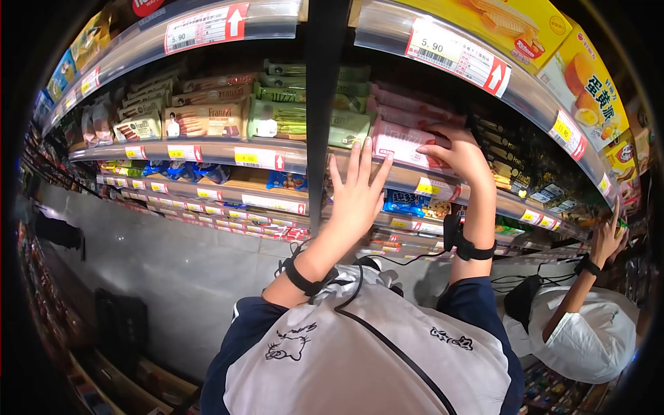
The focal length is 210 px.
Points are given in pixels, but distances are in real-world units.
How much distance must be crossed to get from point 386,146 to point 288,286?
27.8cm

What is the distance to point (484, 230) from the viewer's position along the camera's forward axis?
28.2 cm

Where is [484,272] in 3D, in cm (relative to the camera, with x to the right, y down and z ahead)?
(25.6, 9.8, 30.8)

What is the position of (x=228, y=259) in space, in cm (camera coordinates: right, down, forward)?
(-76.7, 28.9, 128.4)

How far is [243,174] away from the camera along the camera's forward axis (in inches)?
21.93

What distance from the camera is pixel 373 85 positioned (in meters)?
0.323

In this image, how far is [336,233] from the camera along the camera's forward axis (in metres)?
0.329

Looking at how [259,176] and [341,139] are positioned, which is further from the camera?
[259,176]

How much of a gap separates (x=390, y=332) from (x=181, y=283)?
1.781 m

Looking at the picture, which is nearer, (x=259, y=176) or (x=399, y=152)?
(x=399, y=152)

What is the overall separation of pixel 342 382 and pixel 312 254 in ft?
0.700

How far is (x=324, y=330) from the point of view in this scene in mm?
220

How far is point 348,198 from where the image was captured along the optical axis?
0.329 metres

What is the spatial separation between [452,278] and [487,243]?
0.103m

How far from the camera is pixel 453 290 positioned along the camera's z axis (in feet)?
1.060

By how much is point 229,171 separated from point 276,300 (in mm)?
401

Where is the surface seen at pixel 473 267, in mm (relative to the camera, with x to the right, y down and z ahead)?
(228, 87, 309)

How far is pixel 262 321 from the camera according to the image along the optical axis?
265 millimetres

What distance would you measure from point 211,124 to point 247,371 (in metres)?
0.363

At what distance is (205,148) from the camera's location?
0.332m
